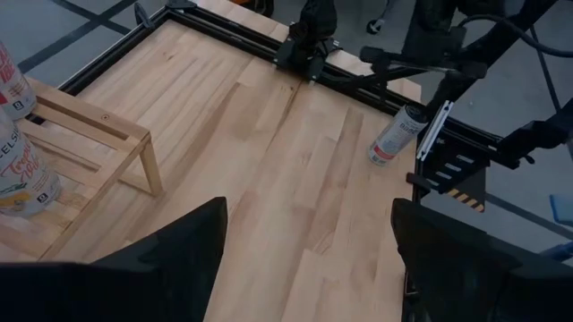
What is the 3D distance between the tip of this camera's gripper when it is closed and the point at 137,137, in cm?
33.1

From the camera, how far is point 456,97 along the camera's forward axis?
665mm

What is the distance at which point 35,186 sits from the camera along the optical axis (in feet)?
0.871

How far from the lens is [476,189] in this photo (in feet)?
6.088

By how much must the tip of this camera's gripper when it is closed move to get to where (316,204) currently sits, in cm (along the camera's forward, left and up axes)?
(46.8, -4.6, -6.2)

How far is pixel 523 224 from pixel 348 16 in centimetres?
216.6

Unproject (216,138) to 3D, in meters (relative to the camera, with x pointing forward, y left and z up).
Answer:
(0.600, 0.149, 0.053)

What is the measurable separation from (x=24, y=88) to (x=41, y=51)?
1879mm

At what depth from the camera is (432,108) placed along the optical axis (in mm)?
713

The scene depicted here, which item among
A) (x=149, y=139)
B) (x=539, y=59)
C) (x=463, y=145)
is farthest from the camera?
(x=539, y=59)

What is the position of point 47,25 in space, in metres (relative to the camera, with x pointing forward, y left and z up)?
(1.805, 1.518, 0.871)

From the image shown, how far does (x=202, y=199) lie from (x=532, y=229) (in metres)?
2.213

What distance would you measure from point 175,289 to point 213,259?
24 mm

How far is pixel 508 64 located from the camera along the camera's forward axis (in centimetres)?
285.5

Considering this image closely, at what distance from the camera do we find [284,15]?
2.483 m

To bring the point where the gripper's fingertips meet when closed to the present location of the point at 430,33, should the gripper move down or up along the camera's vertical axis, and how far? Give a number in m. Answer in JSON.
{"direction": "up", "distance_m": 0.210}

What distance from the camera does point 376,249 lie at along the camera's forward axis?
557 mm

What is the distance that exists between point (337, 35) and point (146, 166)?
2.396 meters

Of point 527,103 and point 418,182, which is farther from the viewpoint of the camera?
point 527,103

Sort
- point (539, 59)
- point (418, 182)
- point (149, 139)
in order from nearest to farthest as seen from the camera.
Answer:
point (149, 139) → point (418, 182) → point (539, 59)

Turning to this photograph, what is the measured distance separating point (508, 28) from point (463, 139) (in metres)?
0.325

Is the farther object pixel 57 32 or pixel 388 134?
pixel 57 32

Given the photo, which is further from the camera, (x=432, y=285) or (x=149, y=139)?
(x=149, y=139)

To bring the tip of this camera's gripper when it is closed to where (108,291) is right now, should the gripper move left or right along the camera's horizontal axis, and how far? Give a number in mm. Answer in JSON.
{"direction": "left", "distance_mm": 38}

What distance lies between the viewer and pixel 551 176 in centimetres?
219.8

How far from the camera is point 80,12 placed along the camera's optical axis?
1.933m

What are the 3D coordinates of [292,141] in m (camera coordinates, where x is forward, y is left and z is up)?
(0.646, -0.009, 0.049)
